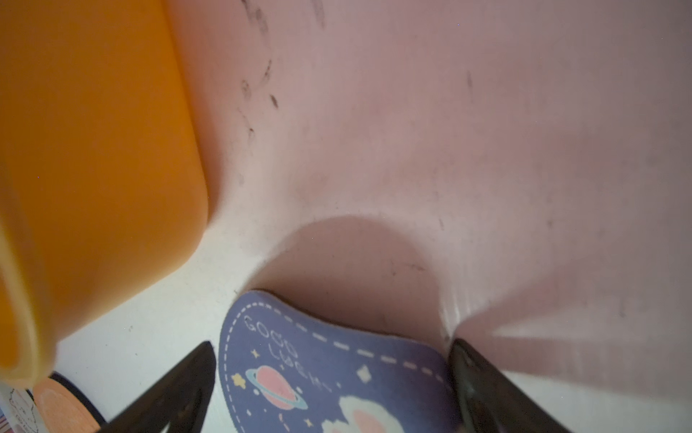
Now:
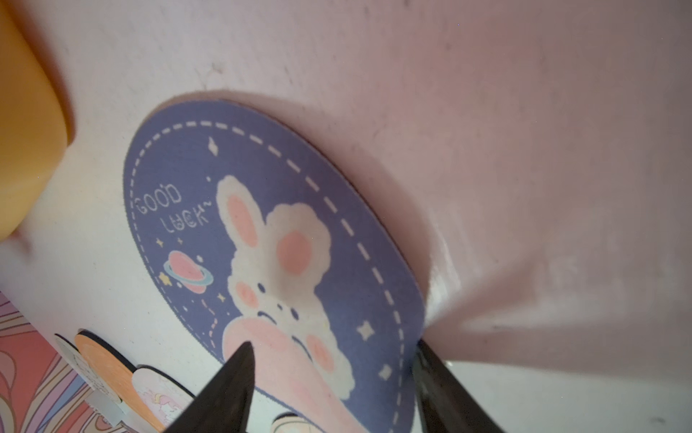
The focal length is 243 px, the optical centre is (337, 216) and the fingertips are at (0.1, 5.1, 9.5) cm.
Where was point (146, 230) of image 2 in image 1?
[244, 339]
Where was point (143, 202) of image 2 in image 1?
[255, 324]
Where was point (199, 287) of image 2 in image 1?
[284, 404]
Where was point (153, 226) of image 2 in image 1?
[257, 342]
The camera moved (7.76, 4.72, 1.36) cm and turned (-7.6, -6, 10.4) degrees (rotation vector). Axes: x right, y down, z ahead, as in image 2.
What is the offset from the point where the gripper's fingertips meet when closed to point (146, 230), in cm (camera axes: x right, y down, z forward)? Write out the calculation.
Match in image 1: (244, 339)
Lens distortion: small
With the camera's turn undone = (244, 339) rotated by (7.6, 6, -10.4) degrees = (295, 309)
Shift in x = 295 - 146 = 149 px
Pixels from centre = 295 - 337 = -42 px
Depth = (focal length * move right - pixels from centre * move ahead) / shift = (243 * 7.76 - (-42) * 1.36) / 149 = (1885.68 - (-57.12)) / 149 = 1942.8 / 149 = 13.0 cm
Right of the camera = (x - centre x) * depth / focal length = (146 - 337) * 13.0 / 243 = -10.2 cm
Down from the camera = (y - centre y) * depth / focal length = (230 - 216) * 13.0 / 243 = 0.7 cm
Offset = (right, down, depth) - fingertips = (-10.2, 0.7, 13.0) - (0.1, 5.1, 9.5) = (-10.3, -4.4, 3.5) cm
Would closing now pinch that exact spot? no
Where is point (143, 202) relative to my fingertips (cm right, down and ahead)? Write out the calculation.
Match in image 1: (255, 324)
Lens distortion: small
With the camera's turn undone = (255, 324) rotated by (7.6, 6, -10.4) degrees = (302, 295)
Shift in x = 302 - 143 = 159 px
Pixels from centre = 302 - 337 = -35 px
Depth = (focal length * move right - pixels from centre * move ahead) / shift = (243 * 7.76 - (-35) * 1.36) / 159 = (1885.68 - (-47.6)) / 159 = 1933.28 / 159 = 12.2 cm
Right of the camera = (x - centre x) * depth / focal length = (143 - 337) * 12.2 / 243 = -9.7 cm
Down from the camera = (y - centre y) * depth / focal length = (202 - 216) * 12.2 / 243 = -0.7 cm
Offset = (right, down, depth) - fingertips = (-9.7, -0.7, 12.2) - (0.1, 5.1, 9.5) = (-9.8, -5.8, 2.7) cm
Would closing now pinch that exact spot? no
